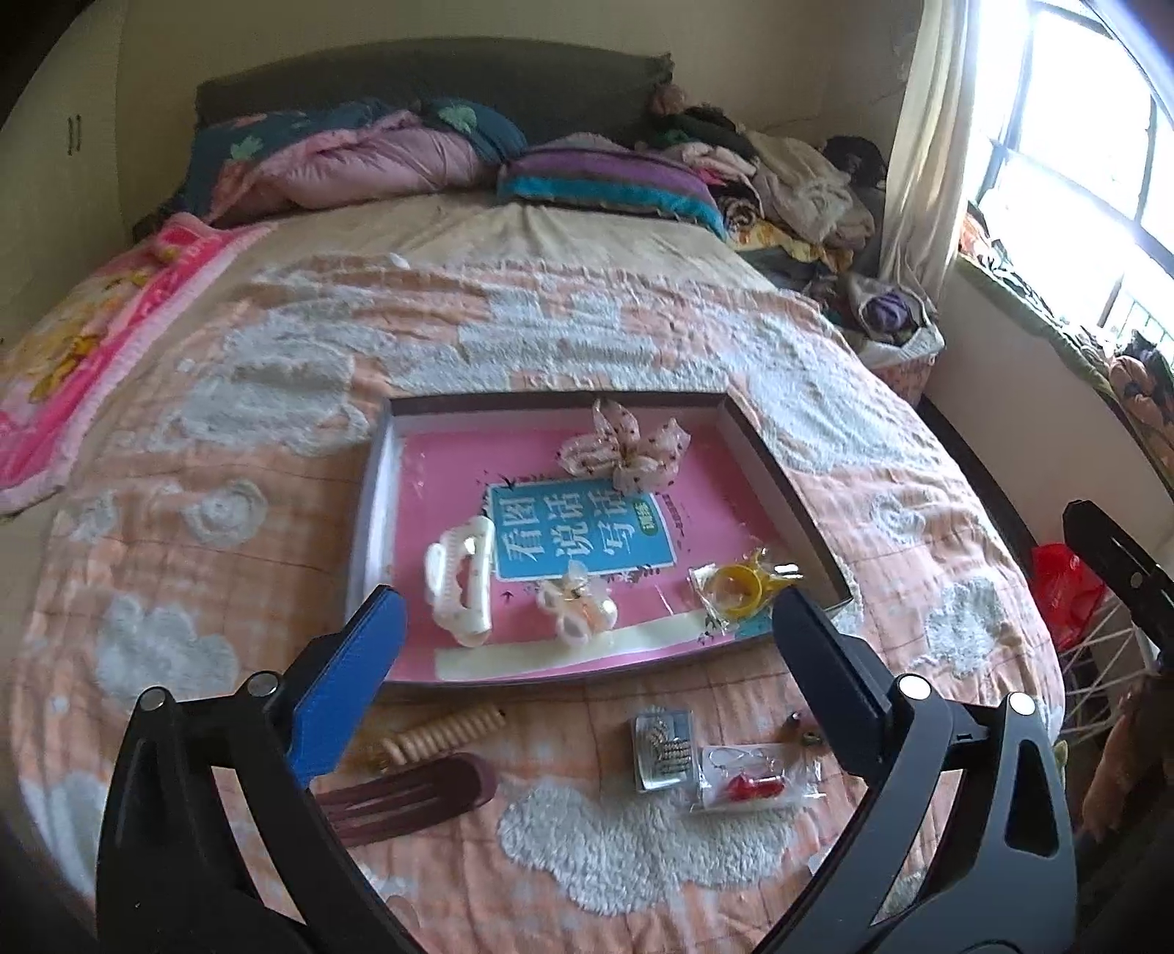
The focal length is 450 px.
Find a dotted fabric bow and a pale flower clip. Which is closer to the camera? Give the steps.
Dotted fabric bow: pixel (624, 448), depth ≈ 34.5 cm
Pale flower clip: pixel (577, 606), depth ≈ 24.1 cm
Compare the depths: 24.1 < 34.5
Closer to the camera: pale flower clip
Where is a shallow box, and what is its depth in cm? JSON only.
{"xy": [778, 478], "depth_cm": 33.5}
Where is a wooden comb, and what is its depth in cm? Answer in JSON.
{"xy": [450, 787], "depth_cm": 17.3}
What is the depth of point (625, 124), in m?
1.508
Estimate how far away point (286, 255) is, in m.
0.661
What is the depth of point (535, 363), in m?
0.457
